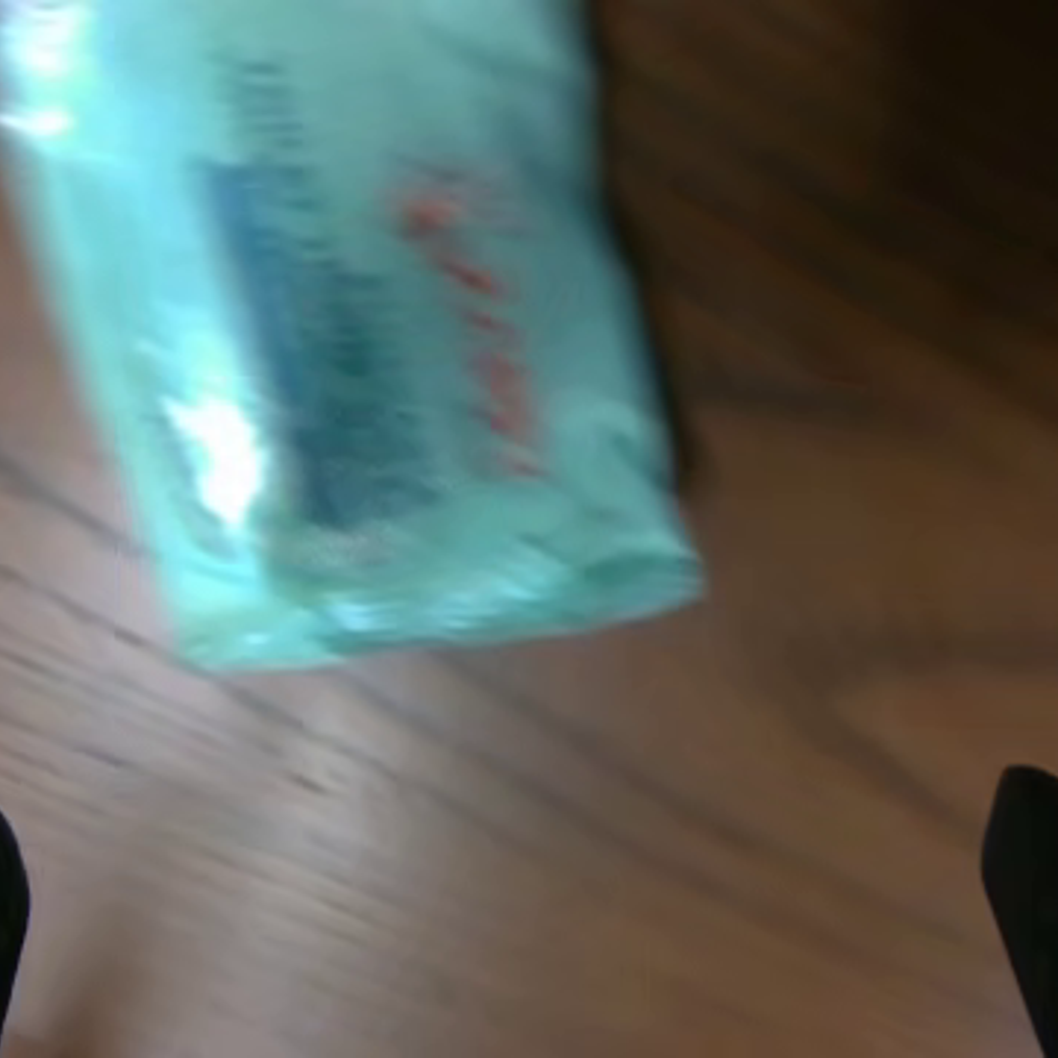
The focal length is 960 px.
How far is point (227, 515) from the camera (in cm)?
13.8
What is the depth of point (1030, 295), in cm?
14.8
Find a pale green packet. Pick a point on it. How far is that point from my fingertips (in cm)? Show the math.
Where the fingertips would meet: pixel (480, 875), depth ~ 9.5 cm
Pale green packet: pixel (304, 163), depth ~ 12.2 cm
Ahead = object depth - fingertip depth = 12.2 - 9.5 = 2.7 cm
Right of the fingertips ~ -2.3 cm
Down from the fingertips ~ -8.1 cm
Distance = sqrt(ahead**2 + right**2 + down**2) = sqrt(2.7**2 + (-2.3)**2 + (-8.1)**2) = 8.8 cm
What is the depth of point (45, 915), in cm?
18.8
